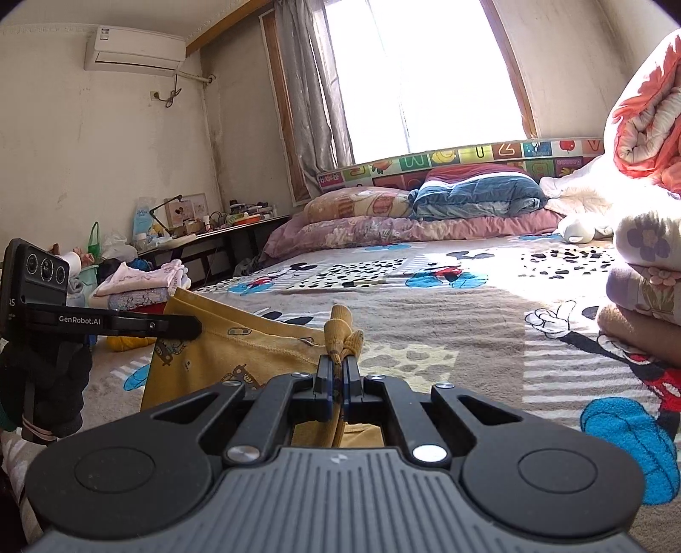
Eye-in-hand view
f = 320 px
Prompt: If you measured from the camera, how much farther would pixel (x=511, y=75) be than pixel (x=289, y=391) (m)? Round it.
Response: 1.12

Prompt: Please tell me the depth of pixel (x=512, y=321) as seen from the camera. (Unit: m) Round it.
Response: 0.38

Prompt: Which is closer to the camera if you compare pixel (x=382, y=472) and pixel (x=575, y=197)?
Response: pixel (x=382, y=472)

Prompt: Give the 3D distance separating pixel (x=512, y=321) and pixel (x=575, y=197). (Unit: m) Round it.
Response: 0.90

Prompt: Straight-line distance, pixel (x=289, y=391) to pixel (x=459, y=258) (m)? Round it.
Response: 0.84

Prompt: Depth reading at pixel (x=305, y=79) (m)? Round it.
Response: 1.65

